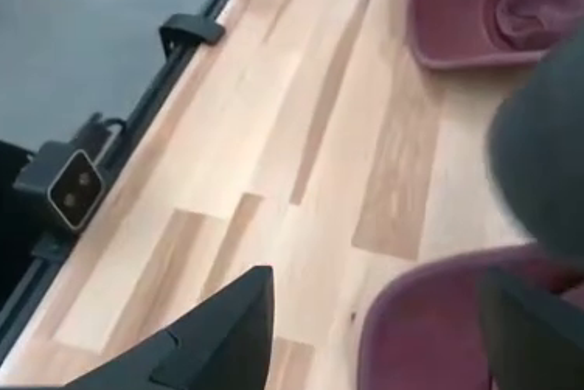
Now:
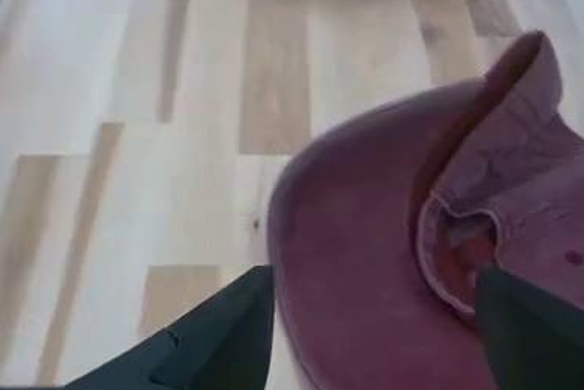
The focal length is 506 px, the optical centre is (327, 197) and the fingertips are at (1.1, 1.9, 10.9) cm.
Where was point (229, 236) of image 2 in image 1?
[327, 321]
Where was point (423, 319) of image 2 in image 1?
out of view
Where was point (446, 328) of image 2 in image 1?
out of view
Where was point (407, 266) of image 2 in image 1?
out of view
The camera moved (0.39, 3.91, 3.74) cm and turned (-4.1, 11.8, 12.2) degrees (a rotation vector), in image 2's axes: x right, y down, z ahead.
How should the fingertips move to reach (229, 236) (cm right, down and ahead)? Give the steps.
Match in image 1: (327, 321)
Lens distortion: small
Corrected for the turn = (327, 321) rotated by (4.1, -11.8, -12.2) degrees = (246, 293)
Disparity in y = 293 - 236 = 57 px
Pixels from centre = 293 - 197 = 96 px
Depth = (focal length * move down - pixels from centre * move ahead) / disparity = (506 * 3.91 - 96 * 3.74) / 57 = (1978.46 - 359.04) / 57 = 1619.42 / 57 = 28.4 cm
Right of the camera = (x - centre x) * depth / focal length = (229 - 327) * 28.4 / 506 = -5.5 cm
Down from the camera = (y - centre y) * depth / focal length = (236 - 197) * 28.4 / 506 = 2.2 cm
From the fingertips = (right, down, depth) - fingertips = (-5.5, 2.2, 28.4) - (1.1, 1.9, 10.9) = (-6.6, 0.3, 17.5) cm
Would closing now pinch that exact spot? no
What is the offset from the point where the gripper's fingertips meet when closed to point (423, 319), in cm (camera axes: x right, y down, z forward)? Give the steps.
Match in image 1: out of view, so can't triangulate
Depth: about 24.2 cm
Right of the camera = (x - centre x) * depth / focal length = (423 - 327) * 24.2 / 506 = 4.6 cm
Down from the camera = (y - centre y) * depth / focal length = (319 - 197) * 24.2 / 506 = 5.8 cm
From the fingertips = (right, down, depth) - fingertips = (4.6, 5.8, 24.2) - (1.1, 1.9, 10.9) = (3.5, 3.9, 13.3) cm
Would closing now pinch that exact spot? no
